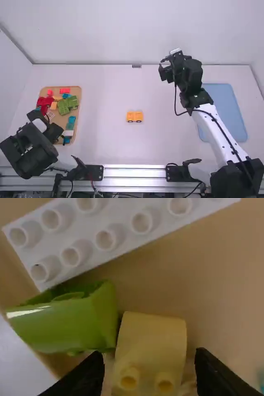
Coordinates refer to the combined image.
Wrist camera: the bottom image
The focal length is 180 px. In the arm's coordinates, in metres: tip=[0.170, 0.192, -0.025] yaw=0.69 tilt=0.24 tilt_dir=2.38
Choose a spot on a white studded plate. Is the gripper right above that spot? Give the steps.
White studded plate: at (122, 222)
Spot straight below the gripper: (150, 358)
Offset right in the picture: about -0.012 m
Offset up in the picture: about 0.067 m
Picture right, in the arm's axes = (cos(yaw), sin(yaw)) = (cos(0.69), sin(0.69)) = (0.771, 0.637)
Picture up, in the arm's axes = (-sin(yaw), cos(yaw)) = (-0.637, 0.771)
Move = offset right * picture right + offset up * picture up = -0.012 * (0.771, 0.637) + 0.067 * (-0.637, 0.771) = (-0.052, 0.044) m
Goal = tip + move = (0.170, 0.192) + (-0.052, 0.044) = (0.118, 0.236) m
Length of the move = sqrt((-0.052)^2 + 0.044^2) = 0.068 m
Lined up (within 0.02 m)? 0.068 >= 0.02, so no
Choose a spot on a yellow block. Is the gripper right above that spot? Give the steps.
Yellow block: at (152, 335)
Spot straight below the gripper: (150, 358)
Offset right in the picture: about 0.001 m
Offset up in the picture: about 0.019 m
Picture right, in the arm's axes = (cos(yaw), sin(yaw)) = (cos(0.69), sin(0.69)) = (0.771, 0.637)
Picture up, in the arm's axes = (-sin(yaw), cos(yaw)) = (-0.637, 0.771)
Move = offset right * picture right + offset up * picture up = 0.001 * (0.771, 0.637) + 0.019 * (-0.637, 0.771) = (-0.011, 0.015) m
Goal = tip + move = (0.170, 0.192) + (-0.011, 0.015) = (0.159, 0.207) m
Length of the move = sqrt((-0.011)^2 + 0.015^2) = 0.019 m
Lined up (within 0.02 m)? 0.019 < 0.02, so yes
